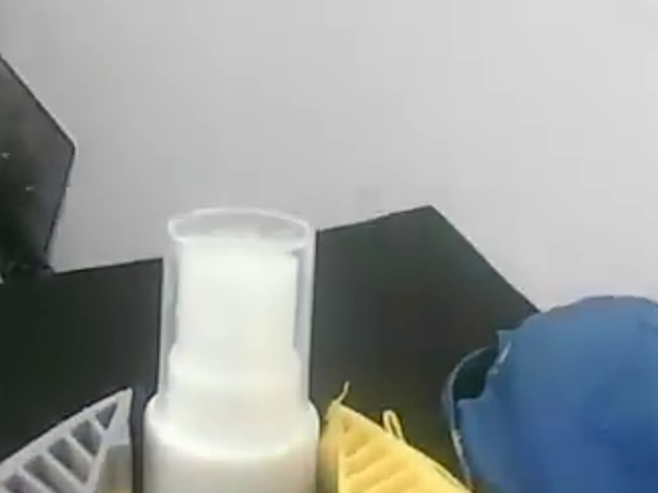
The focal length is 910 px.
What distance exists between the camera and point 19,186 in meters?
1.404

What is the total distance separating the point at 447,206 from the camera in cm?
78.7

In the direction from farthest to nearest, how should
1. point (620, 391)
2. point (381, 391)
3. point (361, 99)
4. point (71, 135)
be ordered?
point (71, 135)
point (361, 99)
point (381, 391)
point (620, 391)

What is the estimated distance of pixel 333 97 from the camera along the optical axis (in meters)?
0.865

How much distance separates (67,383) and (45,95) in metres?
0.868

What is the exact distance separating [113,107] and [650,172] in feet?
2.373

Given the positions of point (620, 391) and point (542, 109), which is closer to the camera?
point (620, 391)

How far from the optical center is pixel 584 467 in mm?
486

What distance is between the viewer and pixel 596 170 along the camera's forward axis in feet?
2.231

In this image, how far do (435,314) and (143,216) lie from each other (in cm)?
55.0

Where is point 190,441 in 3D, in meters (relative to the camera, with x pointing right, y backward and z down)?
(-0.018, -0.118, 0.025)

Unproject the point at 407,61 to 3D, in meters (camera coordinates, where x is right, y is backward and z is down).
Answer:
(0.066, -0.792, -0.158)

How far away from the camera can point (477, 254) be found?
80.3 centimetres

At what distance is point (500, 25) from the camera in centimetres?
71.7

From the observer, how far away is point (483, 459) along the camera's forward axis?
54.4 centimetres

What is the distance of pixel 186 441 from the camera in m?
0.118

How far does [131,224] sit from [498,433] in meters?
0.749

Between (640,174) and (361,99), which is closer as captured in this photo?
(640,174)

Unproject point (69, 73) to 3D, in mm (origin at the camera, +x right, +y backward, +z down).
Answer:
(-359, -1240, -240)

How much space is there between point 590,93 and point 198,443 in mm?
604

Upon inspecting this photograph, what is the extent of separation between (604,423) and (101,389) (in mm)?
280

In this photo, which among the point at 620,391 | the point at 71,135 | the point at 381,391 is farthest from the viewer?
the point at 71,135

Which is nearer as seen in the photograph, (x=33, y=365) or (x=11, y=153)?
(x=33, y=365)
